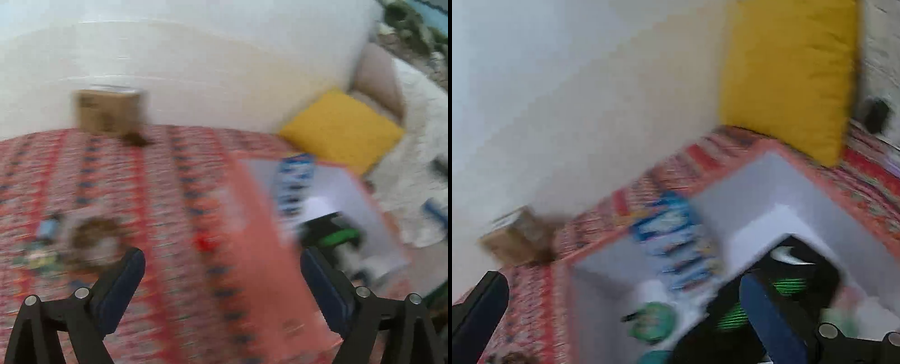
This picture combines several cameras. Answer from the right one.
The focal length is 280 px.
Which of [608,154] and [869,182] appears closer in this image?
[869,182]

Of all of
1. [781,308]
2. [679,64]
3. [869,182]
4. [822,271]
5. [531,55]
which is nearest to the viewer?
[781,308]

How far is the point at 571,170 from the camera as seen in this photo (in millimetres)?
664

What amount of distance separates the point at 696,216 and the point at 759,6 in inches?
19.29

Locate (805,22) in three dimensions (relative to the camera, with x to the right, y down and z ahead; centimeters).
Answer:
(26.2, -30.3, 43.9)

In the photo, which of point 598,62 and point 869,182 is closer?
point 869,182

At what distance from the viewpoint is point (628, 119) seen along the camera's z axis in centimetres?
65.7

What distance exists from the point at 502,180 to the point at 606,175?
270 millimetres

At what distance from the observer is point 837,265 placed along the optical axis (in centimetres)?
31.1

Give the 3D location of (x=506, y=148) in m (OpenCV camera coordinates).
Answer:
(-0.398, -0.086, 0.581)

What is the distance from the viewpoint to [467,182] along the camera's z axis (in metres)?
0.574

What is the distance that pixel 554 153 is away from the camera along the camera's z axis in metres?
0.629

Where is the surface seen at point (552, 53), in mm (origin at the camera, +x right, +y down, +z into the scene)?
(-257, -288, 529)

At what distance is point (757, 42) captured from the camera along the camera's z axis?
55.1 cm

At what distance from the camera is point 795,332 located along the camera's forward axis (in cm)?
7.1

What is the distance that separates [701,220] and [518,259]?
513mm

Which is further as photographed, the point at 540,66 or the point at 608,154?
the point at 608,154

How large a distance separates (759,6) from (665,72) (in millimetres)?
279

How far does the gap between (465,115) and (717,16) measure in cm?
65.2

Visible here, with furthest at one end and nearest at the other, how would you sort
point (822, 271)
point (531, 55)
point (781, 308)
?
point (531, 55), point (822, 271), point (781, 308)

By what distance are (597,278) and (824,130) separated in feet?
1.536

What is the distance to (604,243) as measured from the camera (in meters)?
0.387

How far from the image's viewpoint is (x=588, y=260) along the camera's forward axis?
38.7 cm
